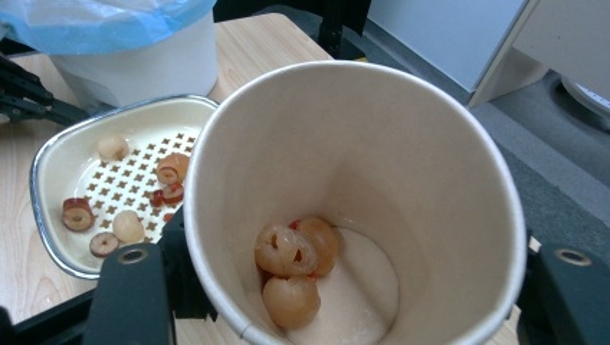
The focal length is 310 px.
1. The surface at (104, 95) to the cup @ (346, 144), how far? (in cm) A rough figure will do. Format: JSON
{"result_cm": 37}
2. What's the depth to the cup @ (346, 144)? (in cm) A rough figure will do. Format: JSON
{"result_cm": 13}
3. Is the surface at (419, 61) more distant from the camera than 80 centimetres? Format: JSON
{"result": true}
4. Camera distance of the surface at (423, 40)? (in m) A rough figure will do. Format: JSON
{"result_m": 1.58}
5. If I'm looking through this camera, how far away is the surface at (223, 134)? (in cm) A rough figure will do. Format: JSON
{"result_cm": 8}
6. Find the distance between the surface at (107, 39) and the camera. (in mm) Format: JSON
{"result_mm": 282}
